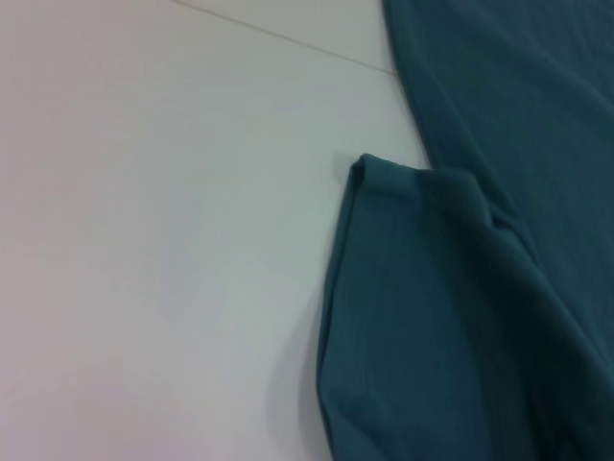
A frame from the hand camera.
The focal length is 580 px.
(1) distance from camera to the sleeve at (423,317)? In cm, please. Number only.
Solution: 24.3
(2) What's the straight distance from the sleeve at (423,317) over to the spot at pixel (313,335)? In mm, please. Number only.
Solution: 51
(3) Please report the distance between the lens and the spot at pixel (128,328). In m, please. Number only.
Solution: 0.197
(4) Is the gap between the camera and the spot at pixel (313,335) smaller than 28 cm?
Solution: Yes
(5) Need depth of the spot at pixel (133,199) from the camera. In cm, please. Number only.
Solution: 22.8
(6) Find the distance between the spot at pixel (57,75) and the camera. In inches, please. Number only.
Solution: 9.8
